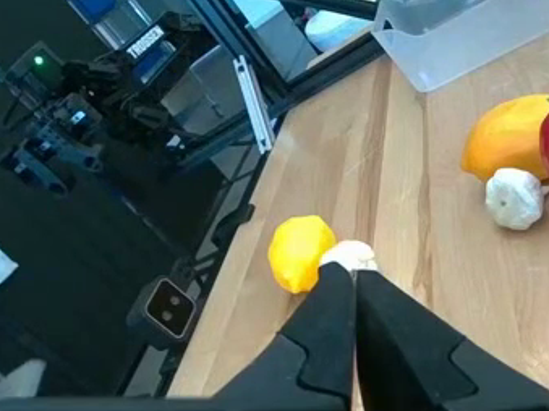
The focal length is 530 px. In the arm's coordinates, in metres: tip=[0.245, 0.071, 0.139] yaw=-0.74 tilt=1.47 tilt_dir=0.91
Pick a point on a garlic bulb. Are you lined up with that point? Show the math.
Garlic bulb: pixel (515, 198)
Spot straight below the gripper: below the image
Offset right in the image ≈ 0.041 m
Offset up in the image ≈ 0.178 m
Image right, in the arm's axes = (cos(yaw), sin(yaw)) = (cos(-0.74), sin(-0.74)) = (0.738, -0.674)
Image up, in the arm's axes = (-sin(yaw), cos(yaw)) = (0.674, 0.738)
Move = offset right × image right + offset up × image up = 0.041 × (0.738, -0.674) + 0.178 × (0.674, 0.738) = (0.150, 0.104) m
Goal = tip + move = (0.245, 0.071) + (0.150, 0.104) = (0.395, 0.175) m
Distance to move = √(0.150² + 0.104²) = 0.183 m
Lined up (within 0.02 m)? 0.183 ≥ 0.02, so no
